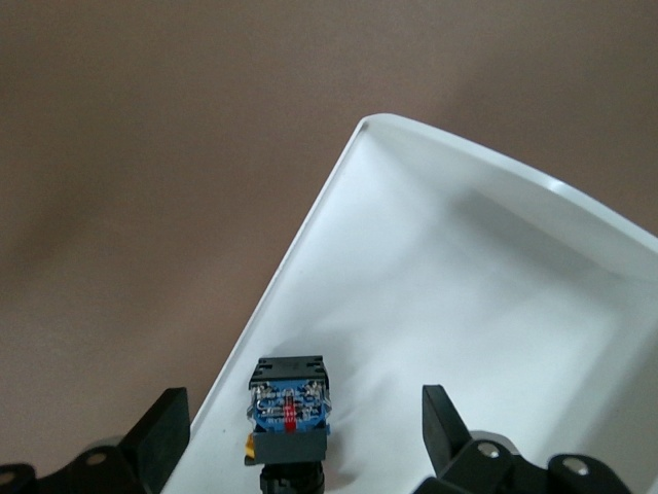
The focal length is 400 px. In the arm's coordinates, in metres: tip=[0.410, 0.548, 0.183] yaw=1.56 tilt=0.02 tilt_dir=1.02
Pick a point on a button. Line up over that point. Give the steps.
Button: pixel (290, 409)
Spot straight below the gripper: (306, 375)
Gap right in the image: about -0.007 m
Gap up in the image: about -0.013 m
Image right, in the arm's axes = (cos(yaw), sin(yaw)) = (cos(1.56), sin(1.56)) = (0.011, 1.000)
Image up, in the arm's axes = (-sin(yaw), cos(yaw)) = (-1.000, 0.011)
Move = gap right * image right + gap up * image up = -0.007 * (0.011, 1.000) + (-0.013) * (-1.000, 0.011) = (0.013, -0.007) m
Goal = tip + move = (0.410, 0.548) + (0.013, -0.007) = (0.423, 0.541) m
Length of the move = sqrt(0.013^2 + (-0.007)^2) = 0.015 m
Lined up before moving (within 0.02 m)? 0.015 < 0.02, so yes
